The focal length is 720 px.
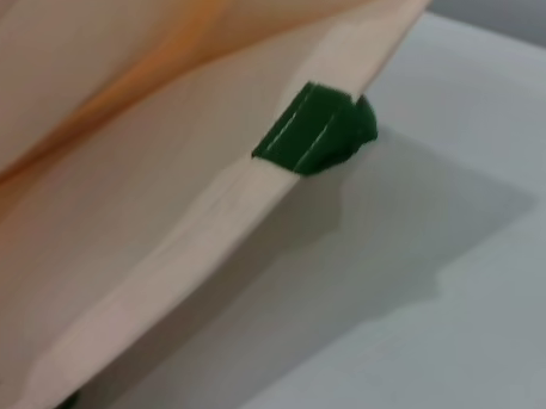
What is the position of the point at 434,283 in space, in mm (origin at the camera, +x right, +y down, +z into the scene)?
(65, 32, 290)

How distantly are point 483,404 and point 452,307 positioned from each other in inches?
1.71

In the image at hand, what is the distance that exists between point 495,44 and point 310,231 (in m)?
0.16

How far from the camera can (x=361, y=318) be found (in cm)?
28.5

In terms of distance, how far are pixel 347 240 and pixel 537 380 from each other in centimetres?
10.1

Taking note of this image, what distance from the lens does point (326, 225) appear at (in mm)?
327

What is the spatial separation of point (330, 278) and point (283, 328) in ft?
0.10

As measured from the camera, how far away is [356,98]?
0.26 metres

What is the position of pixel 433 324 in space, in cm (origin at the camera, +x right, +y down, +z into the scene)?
(6.1, 4.6, 27.5)

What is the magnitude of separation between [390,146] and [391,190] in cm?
3.2

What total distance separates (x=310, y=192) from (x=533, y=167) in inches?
4.01

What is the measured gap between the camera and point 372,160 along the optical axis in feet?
1.16

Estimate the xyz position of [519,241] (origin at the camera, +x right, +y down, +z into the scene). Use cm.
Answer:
(10.1, 1.5, 29.4)

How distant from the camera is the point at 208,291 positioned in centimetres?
31.3

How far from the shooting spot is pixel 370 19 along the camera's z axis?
0.29 m

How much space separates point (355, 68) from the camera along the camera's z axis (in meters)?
0.27

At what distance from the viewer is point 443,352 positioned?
0.27m

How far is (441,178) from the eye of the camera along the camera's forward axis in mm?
332
